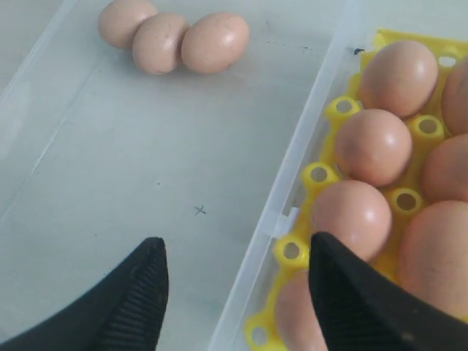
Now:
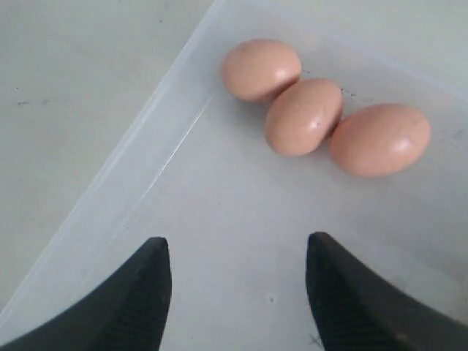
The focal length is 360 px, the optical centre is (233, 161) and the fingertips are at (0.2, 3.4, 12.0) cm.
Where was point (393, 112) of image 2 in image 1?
[218, 14]
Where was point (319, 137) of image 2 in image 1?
[172, 50]
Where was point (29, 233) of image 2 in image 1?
out of view
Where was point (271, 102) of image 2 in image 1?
[134, 35]
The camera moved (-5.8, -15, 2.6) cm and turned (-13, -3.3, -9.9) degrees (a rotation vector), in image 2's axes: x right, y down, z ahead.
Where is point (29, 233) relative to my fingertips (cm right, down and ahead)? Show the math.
Same point in image 1: out of view, so can't triangulate
Depth by eye ≈ 31.4 cm
Right of the camera ≈ -17.5 cm
Down from the camera ≈ 6.3 cm
Offset = (right, down, depth) - fingertips = (-17.5, 6.3, 31.4) - (0.2, 3.4, 12.0) = (-17.7, 2.9, 19.4) cm
Would closing now pinch that exact spot? no
